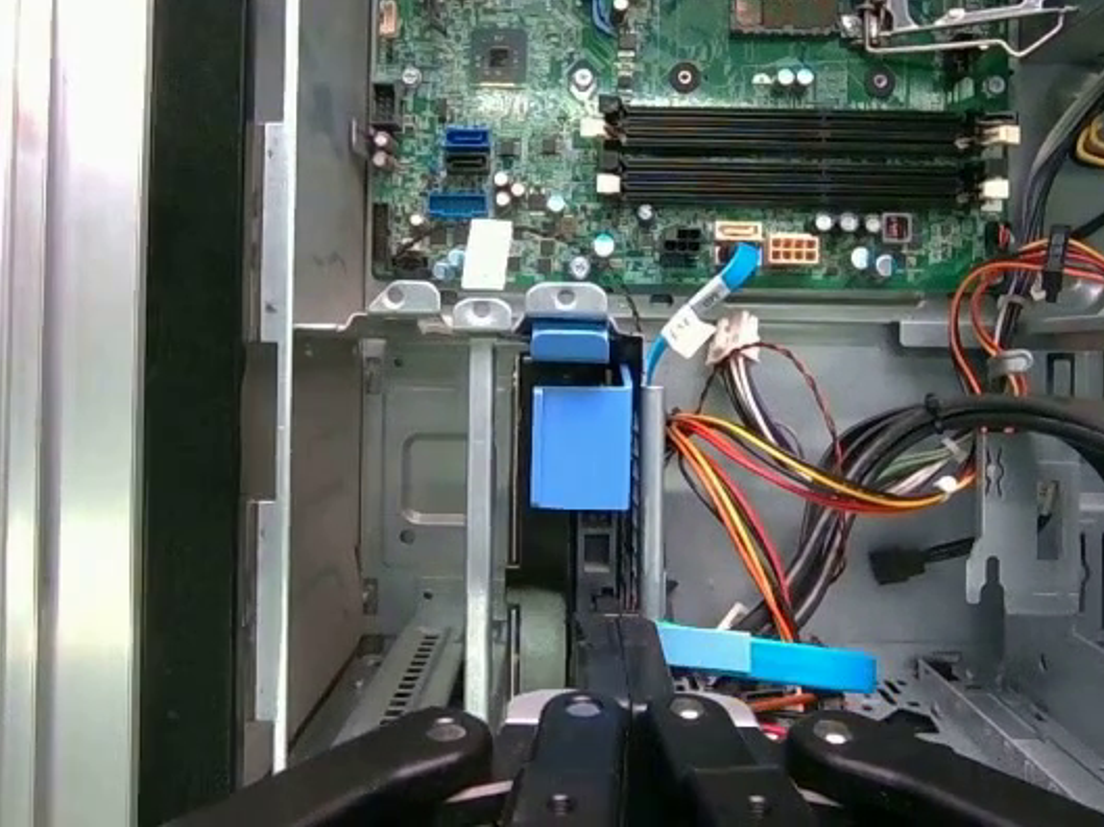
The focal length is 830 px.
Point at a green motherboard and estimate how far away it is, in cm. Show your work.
Position in the image: (616, 3)
Opposite edges: (376, 58), (1006, 58)
Size in pixels = 1006 - 376 = 630 px
True size: about 24.1 cm
Depth = focal length * true size / size in pixels = 830 * 24.1 / 630 = 31.8 cm
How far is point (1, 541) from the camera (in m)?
0.334
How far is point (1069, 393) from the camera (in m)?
0.319
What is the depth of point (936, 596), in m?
0.326
